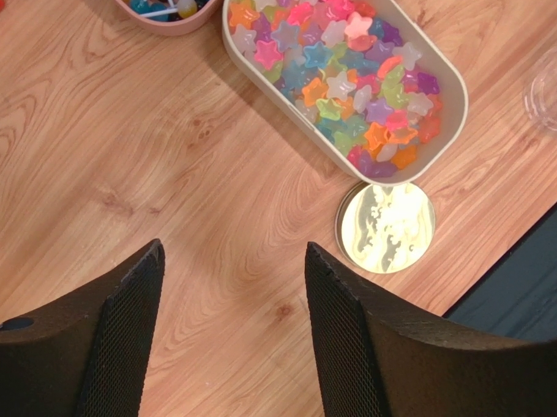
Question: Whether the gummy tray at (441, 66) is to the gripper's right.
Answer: yes

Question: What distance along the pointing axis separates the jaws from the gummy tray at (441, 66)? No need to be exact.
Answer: 18 centimeters

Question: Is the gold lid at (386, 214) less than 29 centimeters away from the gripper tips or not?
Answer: yes

